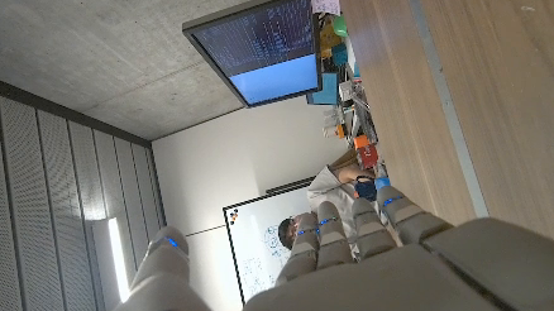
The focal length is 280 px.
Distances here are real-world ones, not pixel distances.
Euclidean distance the spot at (x=268, y=266) to the spot at (x=471, y=146) - 1.86 m
farther from camera (the spot at (x=268, y=266) vs the monitor at (x=264, y=47)) - The spot at (x=268, y=266)
excess range of the spot at (x=127, y=53) relative to the spot at (x=471, y=146) - 1.29 m
more remote of the spot at (x=62, y=17) and the spot at (x=343, y=79) - The spot at (x=343, y=79)
